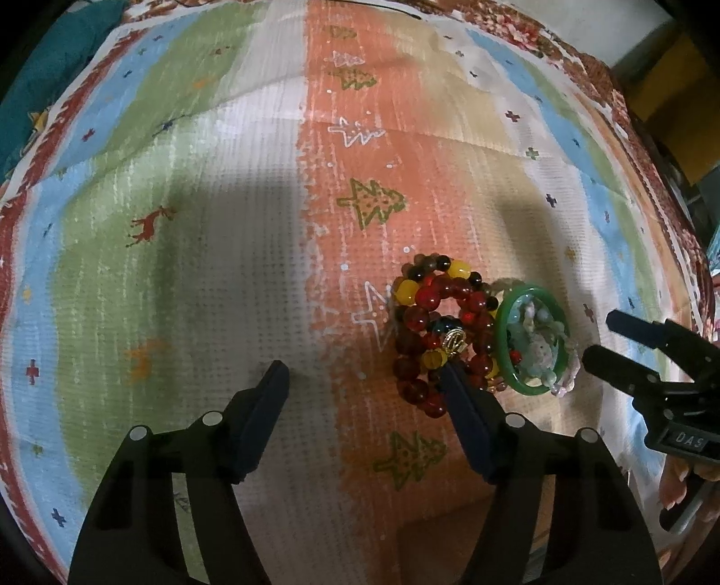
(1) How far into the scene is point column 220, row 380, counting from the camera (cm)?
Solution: Its depth is about 11.8cm.
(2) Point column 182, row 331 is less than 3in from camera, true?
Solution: No
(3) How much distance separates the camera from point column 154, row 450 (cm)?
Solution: Estimated at 5.6cm.
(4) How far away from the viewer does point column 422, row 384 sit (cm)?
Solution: The depth is 13.6cm.
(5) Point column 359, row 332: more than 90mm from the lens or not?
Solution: Yes
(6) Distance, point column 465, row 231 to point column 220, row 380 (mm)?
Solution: They're about 174mm apart.
